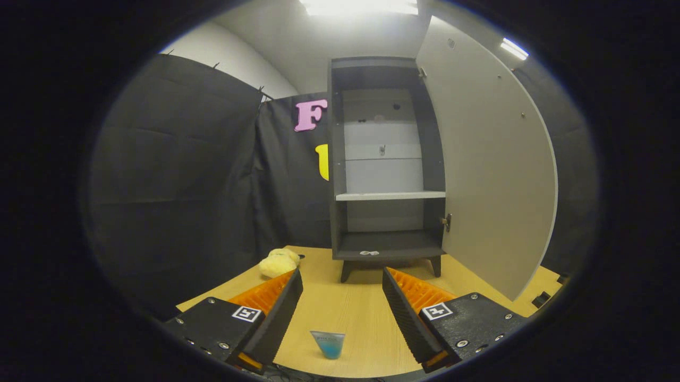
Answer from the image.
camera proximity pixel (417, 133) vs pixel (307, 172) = pixel (417, 133)
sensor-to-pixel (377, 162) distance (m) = 0.738
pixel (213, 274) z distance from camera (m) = 0.668
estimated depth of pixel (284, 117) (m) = 1.192
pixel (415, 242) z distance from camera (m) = 0.523
